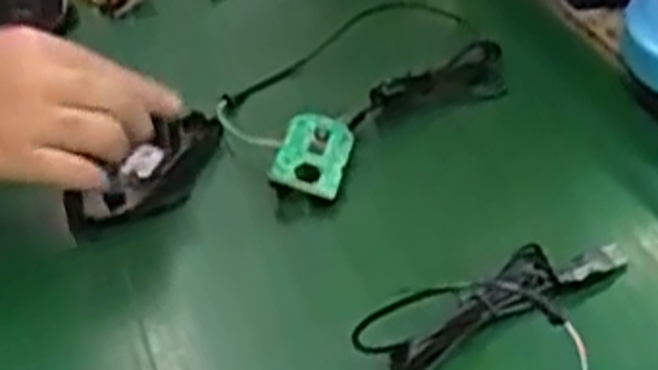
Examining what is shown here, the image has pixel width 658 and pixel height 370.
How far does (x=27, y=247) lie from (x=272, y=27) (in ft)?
1.134

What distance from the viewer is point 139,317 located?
61.4cm

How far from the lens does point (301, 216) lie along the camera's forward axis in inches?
25.03

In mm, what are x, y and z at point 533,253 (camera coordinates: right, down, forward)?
(98, 33, 564)

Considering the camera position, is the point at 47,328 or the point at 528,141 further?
the point at 528,141

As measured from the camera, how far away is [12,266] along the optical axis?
0.614 m

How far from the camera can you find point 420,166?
0.670 metres

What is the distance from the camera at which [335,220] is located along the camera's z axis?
0.639 m

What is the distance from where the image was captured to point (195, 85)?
2.973ft

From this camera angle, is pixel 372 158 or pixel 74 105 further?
pixel 372 158

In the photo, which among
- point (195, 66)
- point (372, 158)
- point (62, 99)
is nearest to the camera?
point (62, 99)

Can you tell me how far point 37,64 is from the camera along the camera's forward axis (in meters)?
0.562

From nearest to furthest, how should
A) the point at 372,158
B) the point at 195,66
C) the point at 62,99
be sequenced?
the point at 62,99, the point at 372,158, the point at 195,66

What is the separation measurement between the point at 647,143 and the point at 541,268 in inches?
9.37

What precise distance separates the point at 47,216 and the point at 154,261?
0.059 m

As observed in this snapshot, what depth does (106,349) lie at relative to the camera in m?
0.601

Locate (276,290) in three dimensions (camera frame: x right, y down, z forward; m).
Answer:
(-0.028, 0.055, 0.625)

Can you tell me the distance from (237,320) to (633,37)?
0.317 m

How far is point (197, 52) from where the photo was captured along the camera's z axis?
2.898 feet

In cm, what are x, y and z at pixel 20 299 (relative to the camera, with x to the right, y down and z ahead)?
(-15.4, 5.7, 59.9)

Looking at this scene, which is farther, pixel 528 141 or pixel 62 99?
pixel 528 141

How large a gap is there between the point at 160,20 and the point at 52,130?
11.18 inches
